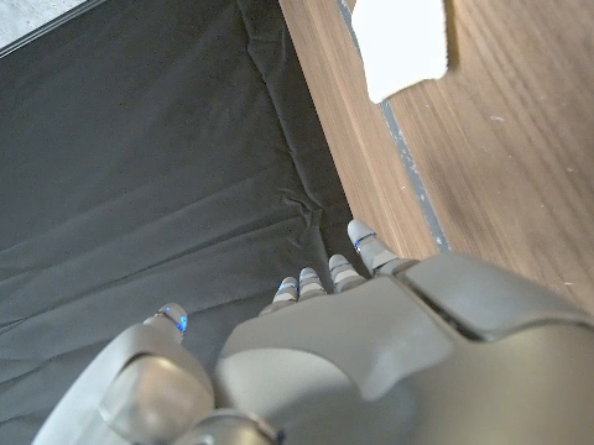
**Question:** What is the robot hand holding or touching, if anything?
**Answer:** It doesn't appear to be holding anything.

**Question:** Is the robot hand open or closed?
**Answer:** Open, fingers extended

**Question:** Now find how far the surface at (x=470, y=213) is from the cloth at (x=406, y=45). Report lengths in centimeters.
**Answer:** 11.5 centimeters.

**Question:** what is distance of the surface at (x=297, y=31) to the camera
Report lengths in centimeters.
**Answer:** 50.8 centimeters.

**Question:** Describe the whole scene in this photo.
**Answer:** A grey robotic hand with blue marks near its fingertips reaches in from the bottom of the view. Wrinkled black fabric covers the area on the left, and a brown wood-grain surface with a grey strip along it is on the right. A white item with rounded corners lies on the wood-grain surface near the top.

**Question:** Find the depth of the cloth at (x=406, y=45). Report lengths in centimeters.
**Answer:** 19.3 centimeters.

